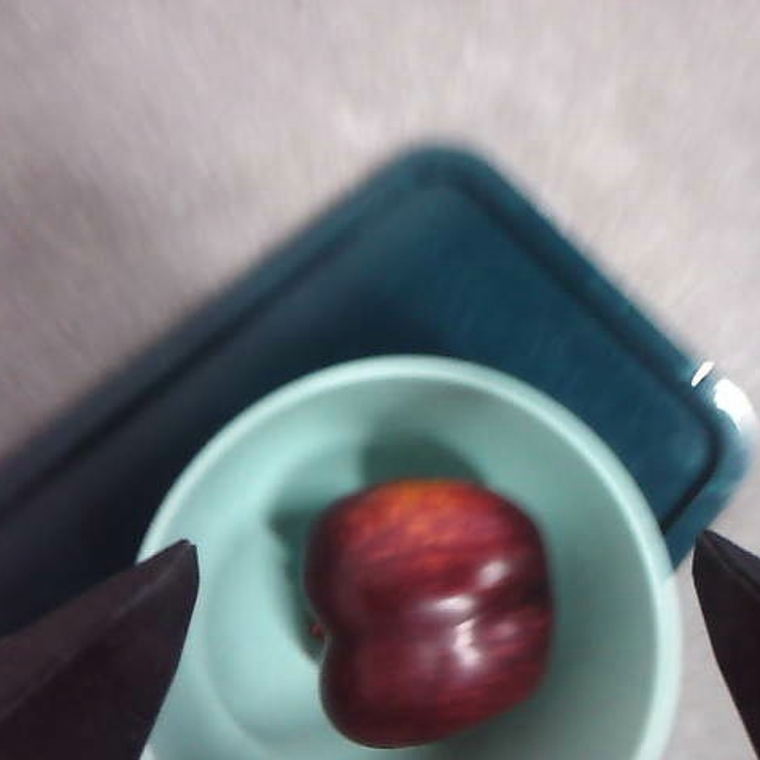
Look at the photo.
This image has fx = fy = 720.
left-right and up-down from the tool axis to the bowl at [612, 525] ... right 42 mm / down 31 mm
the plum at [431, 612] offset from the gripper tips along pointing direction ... 36 mm
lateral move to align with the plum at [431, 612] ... left 5 mm
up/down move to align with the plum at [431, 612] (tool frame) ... down 40 mm
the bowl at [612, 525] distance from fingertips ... 79 mm
